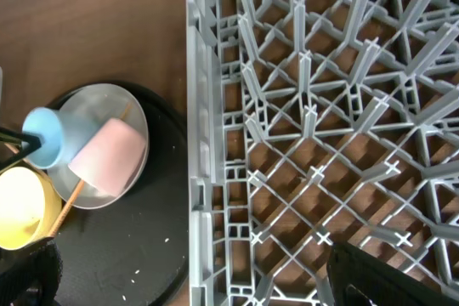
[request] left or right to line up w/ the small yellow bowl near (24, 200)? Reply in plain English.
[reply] It's left for the small yellow bowl.
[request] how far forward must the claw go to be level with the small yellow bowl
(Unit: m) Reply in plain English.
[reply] The small yellow bowl: 0.289 m.
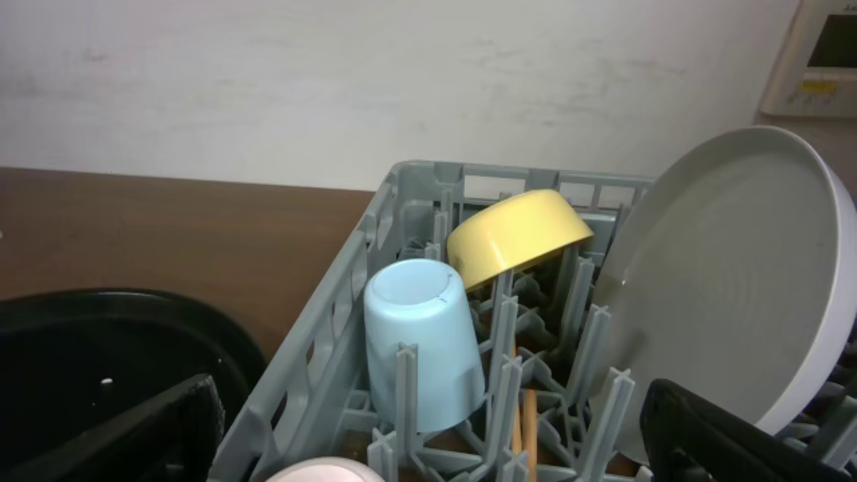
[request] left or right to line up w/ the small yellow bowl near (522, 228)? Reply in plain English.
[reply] It's right for the small yellow bowl.
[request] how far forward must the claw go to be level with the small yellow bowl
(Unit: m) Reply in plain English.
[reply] The small yellow bowl: 0.213 m.
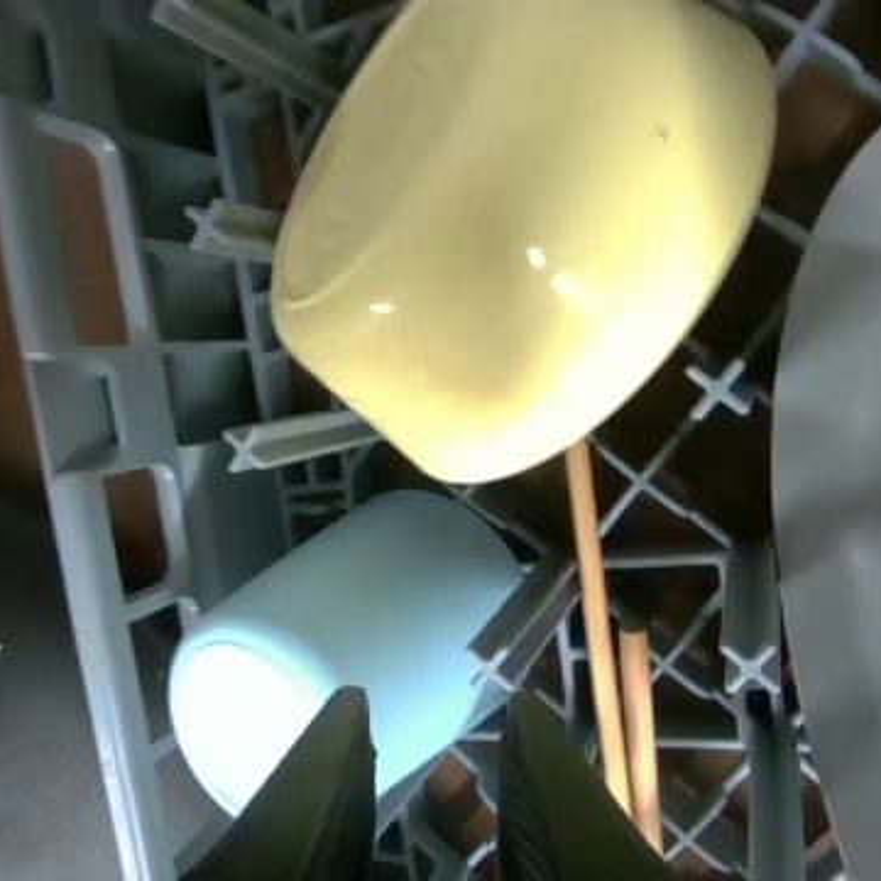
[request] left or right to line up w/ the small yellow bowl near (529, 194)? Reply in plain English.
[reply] It's right for the small yellow bowl.
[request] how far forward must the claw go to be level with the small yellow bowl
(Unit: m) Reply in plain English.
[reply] The small yellow bowl: 0.067 m.
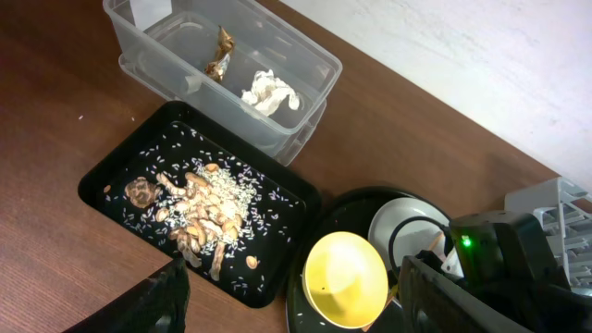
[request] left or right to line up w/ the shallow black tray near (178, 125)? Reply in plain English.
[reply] It's left for the shallow black tray near (178, 125).
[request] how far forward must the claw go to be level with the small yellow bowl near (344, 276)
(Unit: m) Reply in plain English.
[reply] The small yellow bowl: 0.250 m.
